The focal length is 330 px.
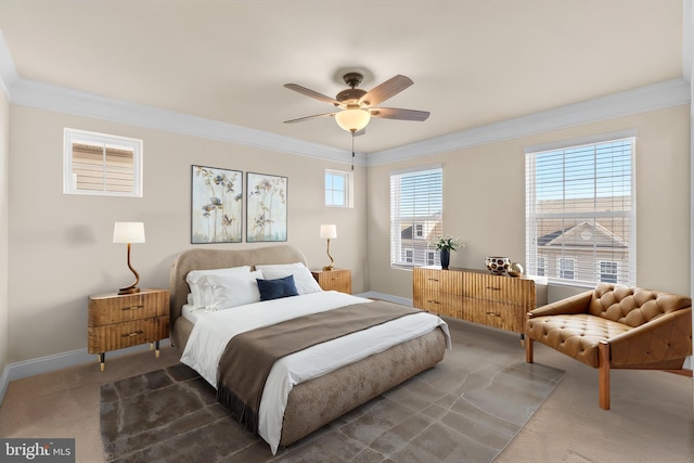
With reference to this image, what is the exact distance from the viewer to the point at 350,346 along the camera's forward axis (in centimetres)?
253

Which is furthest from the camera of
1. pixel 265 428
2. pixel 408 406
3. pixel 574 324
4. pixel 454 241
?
pixel 454 241

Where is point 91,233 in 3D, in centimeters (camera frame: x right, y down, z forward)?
(-272, 2, 347)

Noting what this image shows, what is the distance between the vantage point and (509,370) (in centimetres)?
323

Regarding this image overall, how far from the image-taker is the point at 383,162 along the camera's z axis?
5.99m

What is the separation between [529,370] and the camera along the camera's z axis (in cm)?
322

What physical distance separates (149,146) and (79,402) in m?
2.67

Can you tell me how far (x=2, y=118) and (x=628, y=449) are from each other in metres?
5.38

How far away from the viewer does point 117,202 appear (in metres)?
3.62

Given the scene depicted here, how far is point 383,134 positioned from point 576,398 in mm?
3868

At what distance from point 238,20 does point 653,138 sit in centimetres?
406

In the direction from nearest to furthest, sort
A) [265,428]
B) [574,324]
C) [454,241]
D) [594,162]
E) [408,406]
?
[265,428] → [408,406] → [574,324] → [594,162] → [454,241]

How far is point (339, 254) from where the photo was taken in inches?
231

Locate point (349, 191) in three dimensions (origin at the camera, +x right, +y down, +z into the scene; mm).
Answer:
(51, -752, 6098)

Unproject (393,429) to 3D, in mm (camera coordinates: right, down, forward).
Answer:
(327, 1406, 2305)

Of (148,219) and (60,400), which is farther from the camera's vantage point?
(148,219)

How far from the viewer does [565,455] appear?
6.66ft

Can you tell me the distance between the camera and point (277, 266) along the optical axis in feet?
14.6

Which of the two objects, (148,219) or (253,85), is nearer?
(253,85)

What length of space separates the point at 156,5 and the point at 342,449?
3.07 m

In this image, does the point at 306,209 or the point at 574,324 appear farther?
the point at 306,209

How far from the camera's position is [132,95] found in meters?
3.43

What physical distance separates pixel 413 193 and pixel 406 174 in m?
0.37
